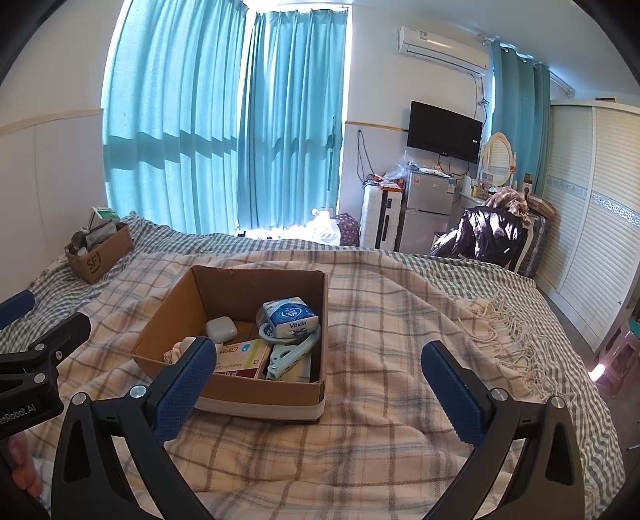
**What is the distance between the camera and point (147, 441)? Reply in plain English.**
Approximately 4.0 cm.

**Q: distance between point (209, 251) and point (223, 115)? Reply in plain English.**
Straight line: 154.5 cm.

**What's the camera depth reading for point (223, 115)? Reply in plain English.**
Looks like 154.5 cm.

**How far into the scene is point (281, 154), counting from the camera? Reply in plain English.**
That's 212.7 cm.

